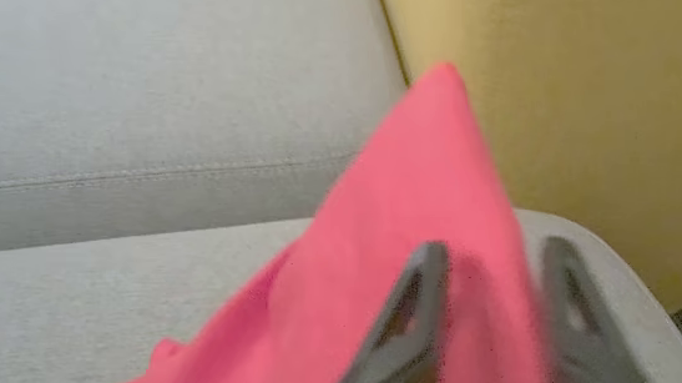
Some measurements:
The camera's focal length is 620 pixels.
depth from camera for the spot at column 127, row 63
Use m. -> 0.594 m
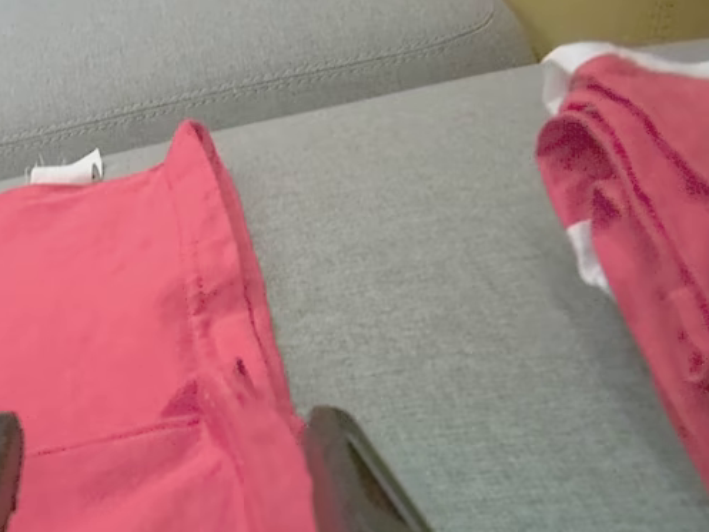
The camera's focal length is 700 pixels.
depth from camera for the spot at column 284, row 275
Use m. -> 0.215 m
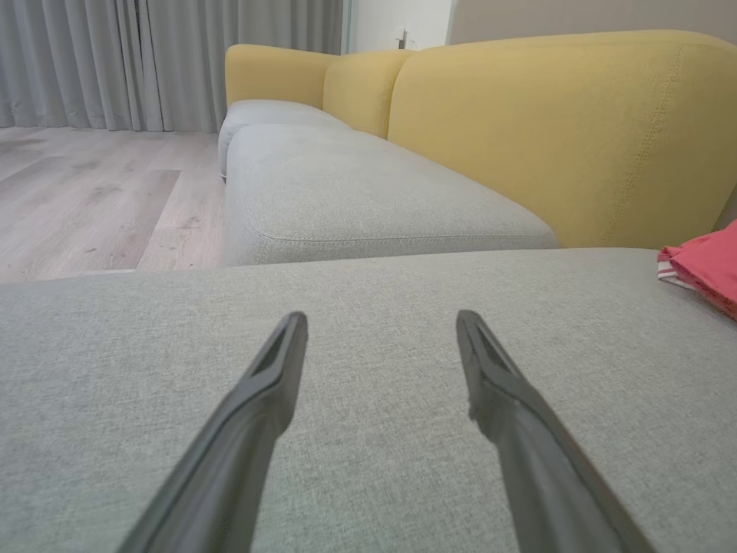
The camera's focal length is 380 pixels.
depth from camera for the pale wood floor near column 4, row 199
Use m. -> 1.435 m
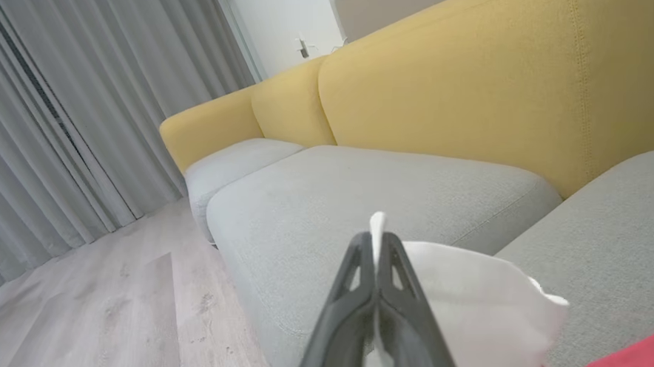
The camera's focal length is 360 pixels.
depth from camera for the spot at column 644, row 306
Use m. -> 0.245 m
